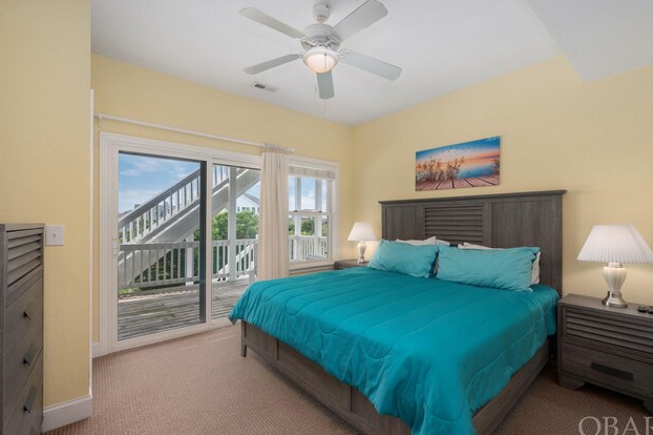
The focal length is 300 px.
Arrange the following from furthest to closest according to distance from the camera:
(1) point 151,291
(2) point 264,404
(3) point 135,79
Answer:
(1) point 151,291 → (3) point 135,79 → (2) point 264,404

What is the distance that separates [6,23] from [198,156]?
1.80m

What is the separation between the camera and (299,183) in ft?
14.6

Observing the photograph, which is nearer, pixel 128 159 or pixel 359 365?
pixel 359 365

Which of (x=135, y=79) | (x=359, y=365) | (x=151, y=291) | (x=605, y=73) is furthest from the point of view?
(x=151, y=291)

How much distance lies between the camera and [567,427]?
1.82 metres

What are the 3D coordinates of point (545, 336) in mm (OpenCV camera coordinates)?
(1672, 908, 2264)

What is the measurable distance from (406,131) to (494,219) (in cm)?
167

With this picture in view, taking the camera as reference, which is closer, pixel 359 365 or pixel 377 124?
pixel 359 365

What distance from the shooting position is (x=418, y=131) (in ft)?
12.9

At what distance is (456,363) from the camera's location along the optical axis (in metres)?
1.35

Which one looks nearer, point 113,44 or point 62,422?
point 62,422

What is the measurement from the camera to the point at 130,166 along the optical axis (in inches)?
130

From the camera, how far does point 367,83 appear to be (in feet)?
11.0

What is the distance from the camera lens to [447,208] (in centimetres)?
354

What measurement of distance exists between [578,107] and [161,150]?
4.06m

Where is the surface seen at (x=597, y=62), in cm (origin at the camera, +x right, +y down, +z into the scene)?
(215, -123, 234)

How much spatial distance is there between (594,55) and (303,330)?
9.72 feet

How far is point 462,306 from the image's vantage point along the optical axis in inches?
78.8

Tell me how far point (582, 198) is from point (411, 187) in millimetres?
1807

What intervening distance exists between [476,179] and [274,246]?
252 cm

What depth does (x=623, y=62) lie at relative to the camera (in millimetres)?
2329

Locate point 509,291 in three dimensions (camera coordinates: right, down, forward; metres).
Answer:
(1.50, 0.61, 2.44)
